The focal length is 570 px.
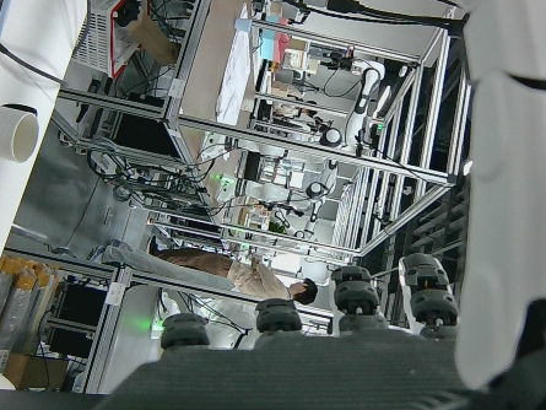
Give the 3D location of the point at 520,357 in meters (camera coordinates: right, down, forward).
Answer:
(0.064, 0.039, 0.145)

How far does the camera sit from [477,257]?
13.9 centimetres

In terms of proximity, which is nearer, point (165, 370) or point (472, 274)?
point (472, 274)

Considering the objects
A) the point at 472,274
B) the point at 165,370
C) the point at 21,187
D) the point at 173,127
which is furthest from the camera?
the point at 173,127

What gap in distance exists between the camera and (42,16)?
1.090 m

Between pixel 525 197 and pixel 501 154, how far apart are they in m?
0.014

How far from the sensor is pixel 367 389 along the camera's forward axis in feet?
0.586

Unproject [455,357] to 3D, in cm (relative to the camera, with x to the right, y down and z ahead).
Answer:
(5.8, 4.8, 17.9)

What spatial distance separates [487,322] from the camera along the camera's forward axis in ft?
0.486

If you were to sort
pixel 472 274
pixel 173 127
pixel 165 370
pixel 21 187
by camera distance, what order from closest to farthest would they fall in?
1. pixel 472 274
2. pixel 165 370
3. pixel 21 187
4. pixel 173 127

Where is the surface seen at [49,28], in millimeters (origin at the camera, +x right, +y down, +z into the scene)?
(-440, -348, 1134)

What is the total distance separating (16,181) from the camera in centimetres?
114.8

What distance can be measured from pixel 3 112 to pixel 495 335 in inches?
36.88

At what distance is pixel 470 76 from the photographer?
0.174 metres

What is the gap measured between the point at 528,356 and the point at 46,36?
1.164 meters

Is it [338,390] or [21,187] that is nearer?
[338,390]

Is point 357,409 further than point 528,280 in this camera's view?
Yes

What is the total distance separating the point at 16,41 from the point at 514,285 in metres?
1.063

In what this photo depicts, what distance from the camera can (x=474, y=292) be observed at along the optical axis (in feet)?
0.434

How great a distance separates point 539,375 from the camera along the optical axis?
12.9cm

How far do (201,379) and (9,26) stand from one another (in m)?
0.981

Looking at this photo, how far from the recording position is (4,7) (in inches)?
35.71
